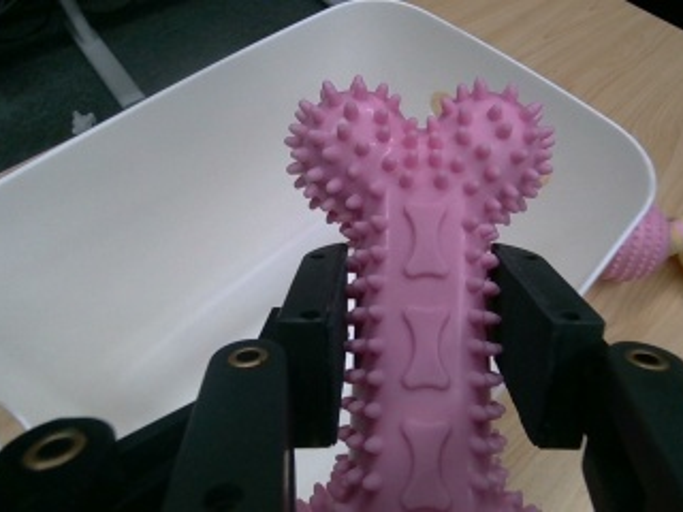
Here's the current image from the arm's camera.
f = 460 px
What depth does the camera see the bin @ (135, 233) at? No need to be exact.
24 cm
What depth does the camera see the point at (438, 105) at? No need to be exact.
26 cm
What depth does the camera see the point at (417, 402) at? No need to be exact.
7 cm
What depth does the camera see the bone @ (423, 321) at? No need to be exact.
8 cm
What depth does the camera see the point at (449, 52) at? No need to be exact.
23 cm
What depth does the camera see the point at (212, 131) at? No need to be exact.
24 cm
